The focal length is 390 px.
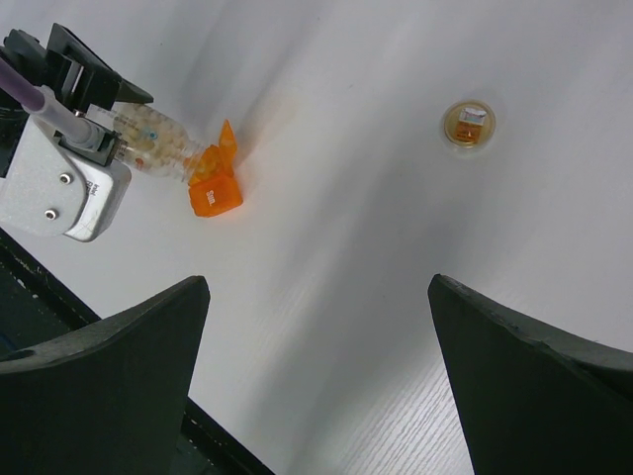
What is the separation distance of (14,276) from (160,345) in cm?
42.7

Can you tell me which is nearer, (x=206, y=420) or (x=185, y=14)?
(x=206, y=420)

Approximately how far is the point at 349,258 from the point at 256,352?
11.6 centimetres

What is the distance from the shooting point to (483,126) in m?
0.290

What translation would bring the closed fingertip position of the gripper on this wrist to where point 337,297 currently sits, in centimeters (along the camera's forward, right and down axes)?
(17.1, 1.5, 3.1)

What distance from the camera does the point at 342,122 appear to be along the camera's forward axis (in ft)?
1.096

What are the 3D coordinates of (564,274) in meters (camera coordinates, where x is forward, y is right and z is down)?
(0.277, 0.176, 0.025)

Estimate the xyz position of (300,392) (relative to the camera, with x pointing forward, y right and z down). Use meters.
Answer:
(0.323, -0.017, 0.128)

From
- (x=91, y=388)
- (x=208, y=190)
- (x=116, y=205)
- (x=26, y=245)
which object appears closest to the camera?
(x=91, y=388)

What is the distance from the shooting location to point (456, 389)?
0.123m

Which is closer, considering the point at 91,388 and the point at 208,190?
the point at 91,388

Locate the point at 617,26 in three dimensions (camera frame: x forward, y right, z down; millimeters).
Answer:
(282, 218, -157)

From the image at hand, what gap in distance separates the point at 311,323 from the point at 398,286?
0.259 feet

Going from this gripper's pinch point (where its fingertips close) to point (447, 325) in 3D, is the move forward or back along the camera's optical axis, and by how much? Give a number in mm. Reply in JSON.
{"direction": "back", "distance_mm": 18}

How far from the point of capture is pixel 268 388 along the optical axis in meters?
0.331

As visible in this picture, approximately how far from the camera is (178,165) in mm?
325

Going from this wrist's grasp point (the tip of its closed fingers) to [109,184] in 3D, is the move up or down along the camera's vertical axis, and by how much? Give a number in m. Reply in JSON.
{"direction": "up", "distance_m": 0.043}

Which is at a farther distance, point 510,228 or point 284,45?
point 284,45

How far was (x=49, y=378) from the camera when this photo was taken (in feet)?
0.210

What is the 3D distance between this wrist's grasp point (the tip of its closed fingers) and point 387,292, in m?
0.171

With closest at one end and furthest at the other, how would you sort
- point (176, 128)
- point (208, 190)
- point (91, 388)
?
point (91, 388) → point (176, 128) → point (208, 190)

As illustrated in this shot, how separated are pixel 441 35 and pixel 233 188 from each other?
217mm

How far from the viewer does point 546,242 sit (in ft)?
0.926

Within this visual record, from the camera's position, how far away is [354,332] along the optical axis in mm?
315

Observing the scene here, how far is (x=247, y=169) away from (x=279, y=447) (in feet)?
0.799

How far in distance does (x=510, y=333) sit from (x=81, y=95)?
0.766 feet

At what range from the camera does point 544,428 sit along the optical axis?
0.075 m
